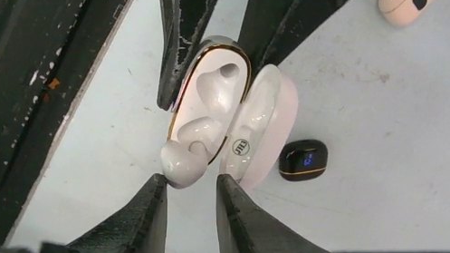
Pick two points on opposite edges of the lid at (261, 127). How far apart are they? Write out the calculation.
Physical span ≈ 2.2 cm
Endpoints: (236, 115), (286, 140)
Span in pixels = sqrt((286 - 236)^2 + (140 - 115)^2) = 56 px
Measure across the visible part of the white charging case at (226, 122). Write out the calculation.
Physical span ≈ 4.3 cm
Endpoints: (176, 101), (282, 147)
Span in pixels = sqrt((282 - 176)^2 + (147 - 101)^2) = 116 px
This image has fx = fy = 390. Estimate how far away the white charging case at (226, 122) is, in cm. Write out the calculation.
Depth = focal length * physical span / span in pixels = 390 * 4.3 / 116 = 14.5 cm
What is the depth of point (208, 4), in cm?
12.8
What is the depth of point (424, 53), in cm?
41.4
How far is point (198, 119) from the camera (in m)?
0.151
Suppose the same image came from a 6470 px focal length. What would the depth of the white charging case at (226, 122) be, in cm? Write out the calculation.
Depth = focal length * physical span / span in pixels = 6470 * 4.3 / 116 = 239.8 cm
